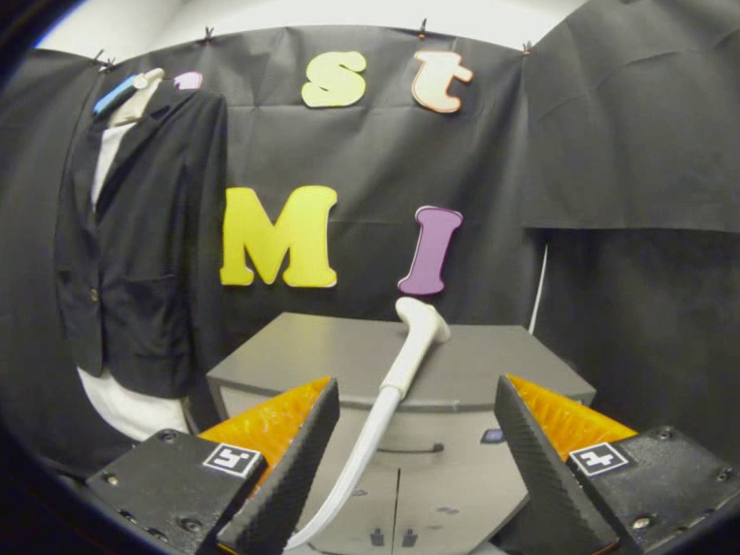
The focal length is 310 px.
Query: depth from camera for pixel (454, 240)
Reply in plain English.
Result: I'd estimate 867 millimetres.
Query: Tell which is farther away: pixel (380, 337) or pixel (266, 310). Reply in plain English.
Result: That would be pixel (266, 310).
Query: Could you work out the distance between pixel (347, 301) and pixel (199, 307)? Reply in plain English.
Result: roughly 475 millimetres
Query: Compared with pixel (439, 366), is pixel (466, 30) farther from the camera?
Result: yes
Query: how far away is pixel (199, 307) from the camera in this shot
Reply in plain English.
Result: Looks like 453 millimetres.
